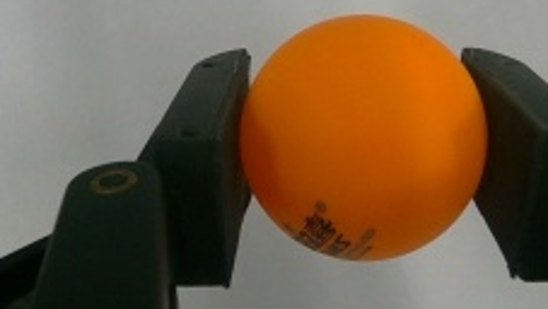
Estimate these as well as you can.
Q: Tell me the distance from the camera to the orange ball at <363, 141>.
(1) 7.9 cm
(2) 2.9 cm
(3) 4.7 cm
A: 1
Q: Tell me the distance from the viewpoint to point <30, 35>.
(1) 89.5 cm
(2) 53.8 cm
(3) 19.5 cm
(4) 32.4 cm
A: 3
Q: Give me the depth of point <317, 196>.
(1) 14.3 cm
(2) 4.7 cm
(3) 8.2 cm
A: 3
